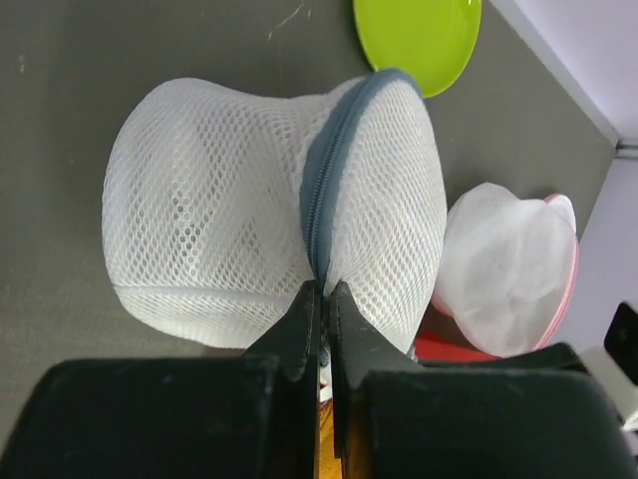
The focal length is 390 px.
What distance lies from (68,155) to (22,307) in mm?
101

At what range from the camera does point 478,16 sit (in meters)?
0.367

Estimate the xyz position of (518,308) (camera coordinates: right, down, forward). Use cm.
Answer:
(20.1, 7.1, 39.9)

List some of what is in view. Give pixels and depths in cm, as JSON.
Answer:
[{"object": "laundry bag", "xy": [199, 225], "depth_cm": 16.0}, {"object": "table", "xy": [60, 120], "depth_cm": 22.8}]

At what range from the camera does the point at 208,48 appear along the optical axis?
26.2 centimetres

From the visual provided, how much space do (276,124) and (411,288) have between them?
0.281 ft

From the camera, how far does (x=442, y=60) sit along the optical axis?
367 millimetres

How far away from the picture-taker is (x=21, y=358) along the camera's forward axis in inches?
9.82

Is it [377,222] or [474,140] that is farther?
[474,140]

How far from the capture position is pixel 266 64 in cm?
28.7

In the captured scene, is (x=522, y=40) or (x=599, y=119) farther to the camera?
(x=599, y=119)

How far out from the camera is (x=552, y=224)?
0.405 metres

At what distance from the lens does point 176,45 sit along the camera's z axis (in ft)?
0.824

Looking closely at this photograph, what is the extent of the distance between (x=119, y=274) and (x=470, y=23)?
378mm

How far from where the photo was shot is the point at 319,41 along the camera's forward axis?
0.999 feet

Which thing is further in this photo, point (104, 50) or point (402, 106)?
point (104, 50)

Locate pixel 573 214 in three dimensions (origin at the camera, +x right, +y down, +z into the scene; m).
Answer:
(0.369, -0.039, 0.571)

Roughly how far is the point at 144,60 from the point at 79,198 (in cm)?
9.6
